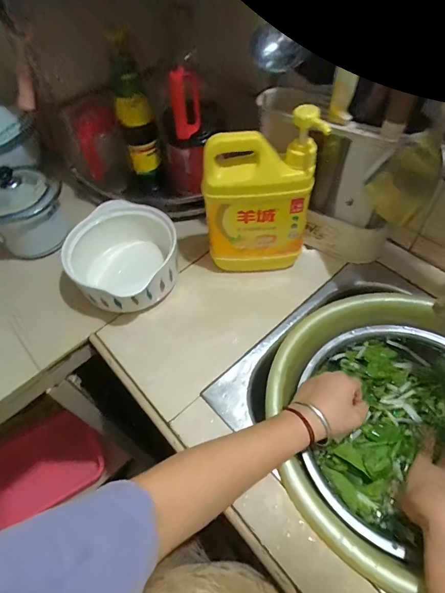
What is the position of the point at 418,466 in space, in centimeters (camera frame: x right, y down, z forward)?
(24.5, 21.3, 43.7)

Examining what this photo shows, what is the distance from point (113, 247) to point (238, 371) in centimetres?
29.6

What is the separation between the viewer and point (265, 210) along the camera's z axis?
0.48m

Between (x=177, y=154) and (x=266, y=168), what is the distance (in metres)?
0.23

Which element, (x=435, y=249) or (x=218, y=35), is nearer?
(x=218, y=35)

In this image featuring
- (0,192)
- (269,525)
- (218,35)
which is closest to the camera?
(269,525)

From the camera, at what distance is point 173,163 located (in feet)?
2.02

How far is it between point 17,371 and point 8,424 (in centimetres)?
19.7

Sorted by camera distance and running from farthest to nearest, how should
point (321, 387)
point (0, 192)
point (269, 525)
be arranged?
point (0, 192)
point (321, 387)
point (269, 525)

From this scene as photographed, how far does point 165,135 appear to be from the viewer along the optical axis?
0.62 meters

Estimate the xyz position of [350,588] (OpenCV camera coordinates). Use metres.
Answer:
(0.129, 0.293, 0.351)

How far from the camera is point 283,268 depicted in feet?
1.97

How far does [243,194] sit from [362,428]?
35.6 cm

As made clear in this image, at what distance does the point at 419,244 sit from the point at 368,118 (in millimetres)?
248

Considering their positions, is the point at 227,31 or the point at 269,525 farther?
the point at 227,31

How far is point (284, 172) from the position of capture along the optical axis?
43.8cm

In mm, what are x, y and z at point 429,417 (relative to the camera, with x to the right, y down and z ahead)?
(289, 169, 487)

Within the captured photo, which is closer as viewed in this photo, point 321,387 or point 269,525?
point 269,525

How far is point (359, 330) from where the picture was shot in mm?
541

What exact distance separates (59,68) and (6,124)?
0.591ft

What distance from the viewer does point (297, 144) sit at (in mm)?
426

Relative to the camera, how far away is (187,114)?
542mm

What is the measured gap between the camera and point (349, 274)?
57.4 centimetres
